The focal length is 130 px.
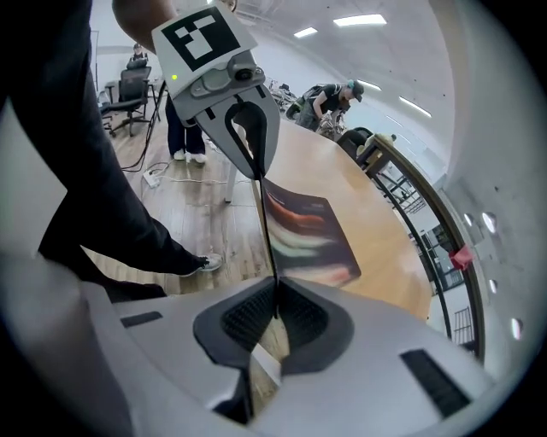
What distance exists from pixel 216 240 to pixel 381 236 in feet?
3.200

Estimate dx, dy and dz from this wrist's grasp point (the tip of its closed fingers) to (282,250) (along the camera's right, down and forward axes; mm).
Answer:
(20, 13, 114)

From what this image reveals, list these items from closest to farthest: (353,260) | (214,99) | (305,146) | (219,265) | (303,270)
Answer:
1. (214,99)
2. (303,270)
3. (353,260)
4. (305,146)
5. (219,265)

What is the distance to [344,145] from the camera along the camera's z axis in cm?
102.5

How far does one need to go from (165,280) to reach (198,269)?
244mm

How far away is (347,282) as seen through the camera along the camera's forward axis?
22.5cm

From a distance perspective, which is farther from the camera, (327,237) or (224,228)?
(224,228)

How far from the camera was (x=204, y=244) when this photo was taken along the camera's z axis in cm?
85.1

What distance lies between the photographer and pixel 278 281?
0.353 feet

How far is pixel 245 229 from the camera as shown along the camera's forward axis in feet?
3.388

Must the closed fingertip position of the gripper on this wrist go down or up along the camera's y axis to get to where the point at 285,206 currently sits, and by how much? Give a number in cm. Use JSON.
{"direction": "up", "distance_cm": 6.7}

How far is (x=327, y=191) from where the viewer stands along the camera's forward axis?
0.404 metres

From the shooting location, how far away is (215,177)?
1223mm

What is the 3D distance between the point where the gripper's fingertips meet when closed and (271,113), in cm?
17.9

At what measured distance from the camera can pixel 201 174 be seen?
1184 millimetres

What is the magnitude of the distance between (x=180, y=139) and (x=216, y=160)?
467 millimetres

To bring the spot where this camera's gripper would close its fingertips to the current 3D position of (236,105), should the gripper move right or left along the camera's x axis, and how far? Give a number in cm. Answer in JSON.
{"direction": "left", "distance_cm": 3.7}

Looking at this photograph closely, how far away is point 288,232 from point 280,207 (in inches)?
2.41

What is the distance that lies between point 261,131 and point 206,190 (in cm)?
113.4

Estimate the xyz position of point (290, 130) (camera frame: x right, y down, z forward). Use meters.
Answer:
(0.087, -0.482, 0.672)

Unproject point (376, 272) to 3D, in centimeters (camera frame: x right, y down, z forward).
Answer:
(27.1, 16.0, 27.6)

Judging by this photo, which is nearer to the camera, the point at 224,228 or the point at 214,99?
the point at 214,99

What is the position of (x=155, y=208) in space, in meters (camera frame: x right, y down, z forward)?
(-0.969, -0.035, 0.831)

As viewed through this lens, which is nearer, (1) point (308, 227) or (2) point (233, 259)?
(1) point (308, 227)

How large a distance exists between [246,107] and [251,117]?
0.018 meters

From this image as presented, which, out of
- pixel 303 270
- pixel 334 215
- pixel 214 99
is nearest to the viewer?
pixel 214 99

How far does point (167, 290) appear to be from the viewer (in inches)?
23.58
